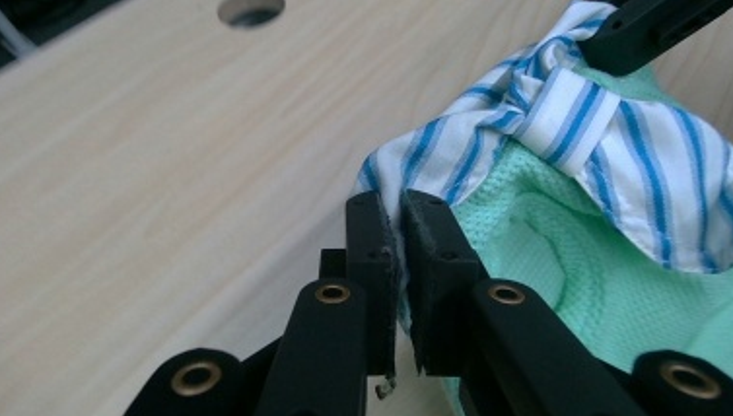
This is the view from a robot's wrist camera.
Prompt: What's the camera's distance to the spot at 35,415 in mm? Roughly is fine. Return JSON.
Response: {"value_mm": 170}

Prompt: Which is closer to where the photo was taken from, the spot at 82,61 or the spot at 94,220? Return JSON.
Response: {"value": "spot at 94,220"}

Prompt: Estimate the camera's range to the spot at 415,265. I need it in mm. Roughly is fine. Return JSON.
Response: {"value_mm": 88}

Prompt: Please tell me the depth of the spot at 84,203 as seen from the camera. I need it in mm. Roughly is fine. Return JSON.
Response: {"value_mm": 220}

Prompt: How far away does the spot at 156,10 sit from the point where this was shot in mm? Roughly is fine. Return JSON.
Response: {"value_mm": 302}

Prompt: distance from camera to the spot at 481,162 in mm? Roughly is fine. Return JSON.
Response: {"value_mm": 114}

